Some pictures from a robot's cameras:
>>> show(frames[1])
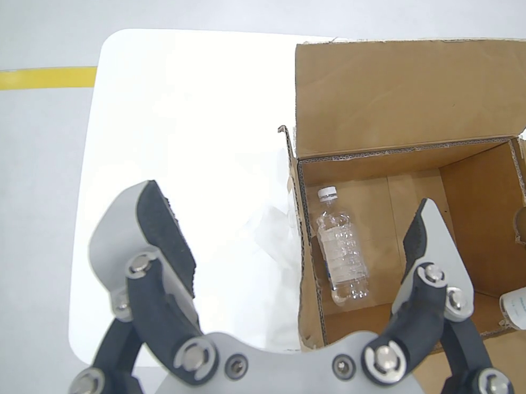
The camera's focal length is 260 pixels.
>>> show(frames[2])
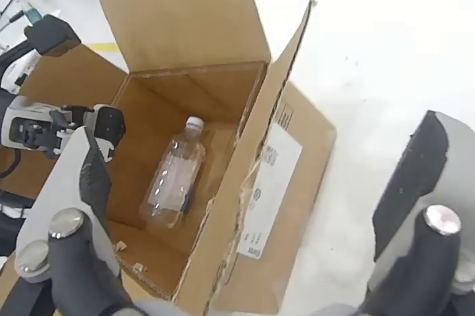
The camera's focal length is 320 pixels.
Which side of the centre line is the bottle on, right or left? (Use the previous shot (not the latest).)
right
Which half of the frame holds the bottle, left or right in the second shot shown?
left
